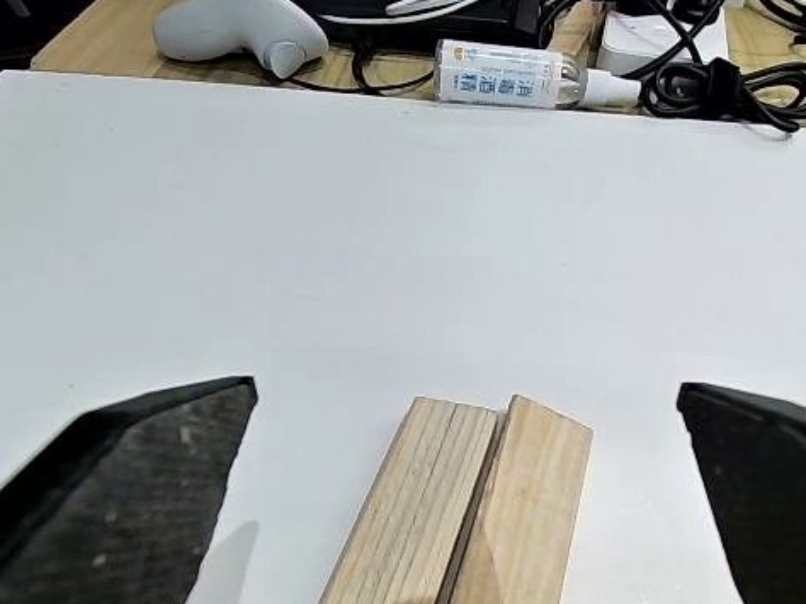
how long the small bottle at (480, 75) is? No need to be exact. Best guess, 139 millimetres.
